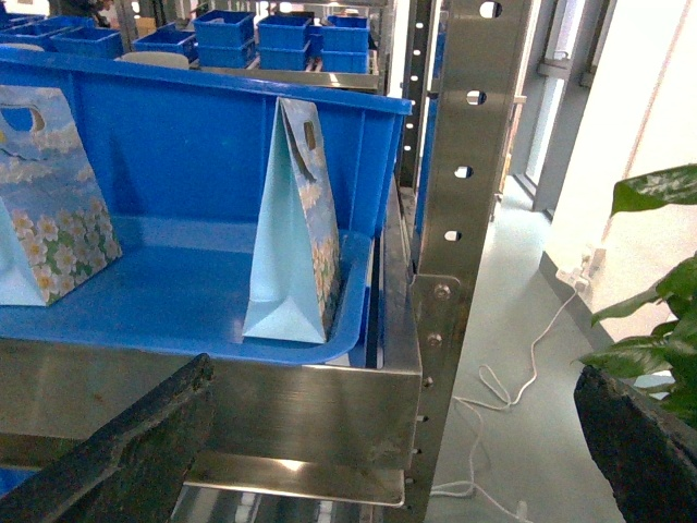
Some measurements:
Question: Find a steel post and give the pixel. If something is missing from the image, reply none.
Answer: (x=463, y=218)

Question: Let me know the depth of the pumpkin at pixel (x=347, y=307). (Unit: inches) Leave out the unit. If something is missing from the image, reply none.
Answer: none

Question: What distance separates the surface at (x=182, y=406) from the camera (inches)? Leave out the unit.
Answer: 3.2

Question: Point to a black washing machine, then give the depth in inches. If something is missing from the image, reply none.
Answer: none

Question: Estimate the camera's range to the surface at (x=456, y=333). (Unit: inches) Leave out the unit.
Answer: 14.7

